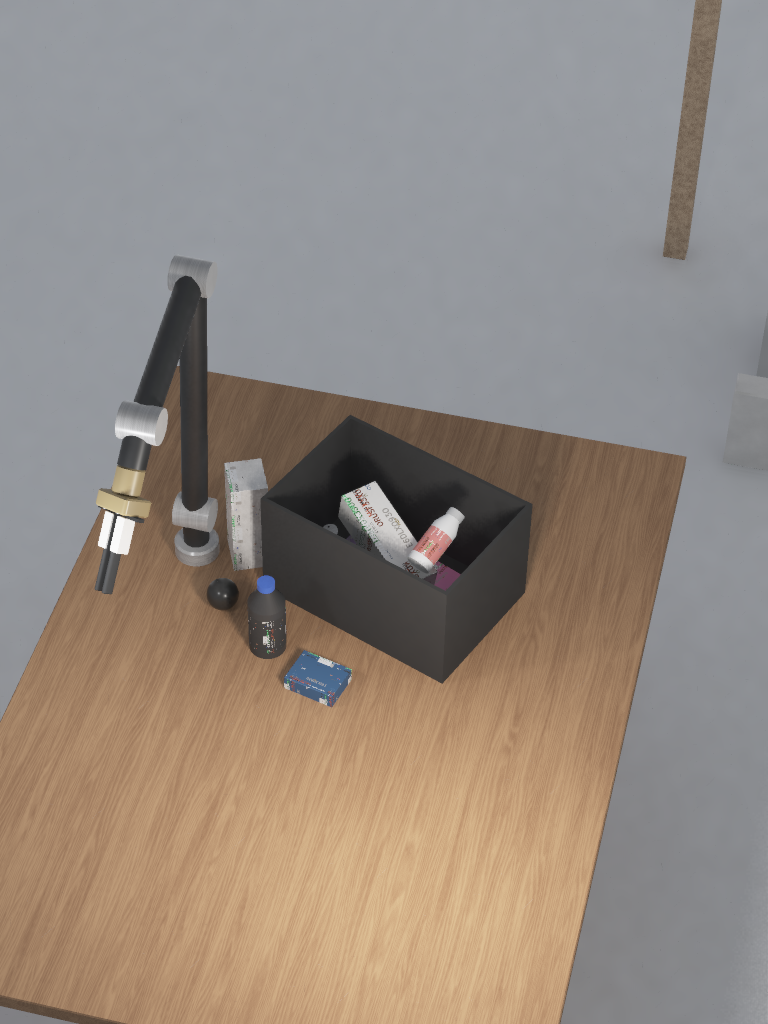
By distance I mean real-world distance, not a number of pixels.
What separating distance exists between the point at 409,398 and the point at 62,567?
0.942 metres

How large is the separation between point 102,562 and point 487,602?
70.1 centimetres

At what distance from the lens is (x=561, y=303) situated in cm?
567.2

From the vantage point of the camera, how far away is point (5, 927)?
3545 mm

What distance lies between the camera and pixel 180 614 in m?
4.009

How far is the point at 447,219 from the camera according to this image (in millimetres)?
5901

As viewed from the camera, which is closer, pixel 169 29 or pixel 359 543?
pixel 359 543

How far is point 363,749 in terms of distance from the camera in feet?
12.478

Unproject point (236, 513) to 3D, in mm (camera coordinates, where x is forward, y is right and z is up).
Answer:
(3984, -255, -3)

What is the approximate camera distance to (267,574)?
13.204 feet

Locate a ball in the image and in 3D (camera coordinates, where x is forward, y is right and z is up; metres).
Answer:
(222,594), at (3.978, -0.278, -0.142)

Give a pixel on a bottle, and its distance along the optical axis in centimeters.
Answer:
(267, 620), 387.0 centimeters

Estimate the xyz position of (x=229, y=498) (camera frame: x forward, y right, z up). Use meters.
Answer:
(3.984, -0.267, 0.023)

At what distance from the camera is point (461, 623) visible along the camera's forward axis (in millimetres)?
3861

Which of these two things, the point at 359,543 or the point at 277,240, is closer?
the point at 359,543

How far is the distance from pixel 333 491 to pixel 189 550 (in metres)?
0.277

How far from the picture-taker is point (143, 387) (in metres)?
3.584

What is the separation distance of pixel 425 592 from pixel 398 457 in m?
0.342

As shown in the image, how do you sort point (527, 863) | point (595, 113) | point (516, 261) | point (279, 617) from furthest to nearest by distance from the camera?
1. point (595, 113)
2. point (516, 261)
3. point (279, 617)
4. point (527, 863)
